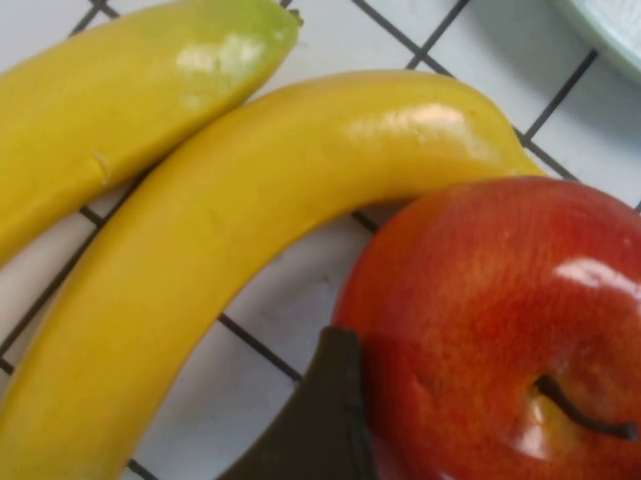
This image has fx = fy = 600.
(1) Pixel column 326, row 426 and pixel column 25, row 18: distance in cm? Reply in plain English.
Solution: Straight-line distance, pixel column 326, row 426 to pixel column 25, row 18: 15.8 centimeters.
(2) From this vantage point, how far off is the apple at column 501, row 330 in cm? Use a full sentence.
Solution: The apple at column 501, row 330 is at a depth of 9.5 centimeters.
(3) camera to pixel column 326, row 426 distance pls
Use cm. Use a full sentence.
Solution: From the viewpoint of this photo, pixel column 326, row 426 is 7.6 centimeters away.
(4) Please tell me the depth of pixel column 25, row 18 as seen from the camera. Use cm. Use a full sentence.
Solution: Seen from the camera, pixel column 25, row 18 lies at a depth of 17.5 centimeters.
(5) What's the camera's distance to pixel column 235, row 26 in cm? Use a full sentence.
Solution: The camera sees pixel column 235, row 26 at a depth of 15.6 centimeters.
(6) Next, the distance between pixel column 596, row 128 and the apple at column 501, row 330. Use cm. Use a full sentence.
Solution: In the real scene, pixel column 596, row 128 and the apple at column 501, row 330 are separated by 10.7 centimeters, point to point.
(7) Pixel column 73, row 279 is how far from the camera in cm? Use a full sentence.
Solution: Looking through the camera, pixel column 73, row 279 is about 15.0 centimeters away.
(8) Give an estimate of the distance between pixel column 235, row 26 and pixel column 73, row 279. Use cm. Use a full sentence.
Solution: The direct distance between pixel column 235, row 26 and pixel column 73, row 279 works out to 7.6 centimeters.
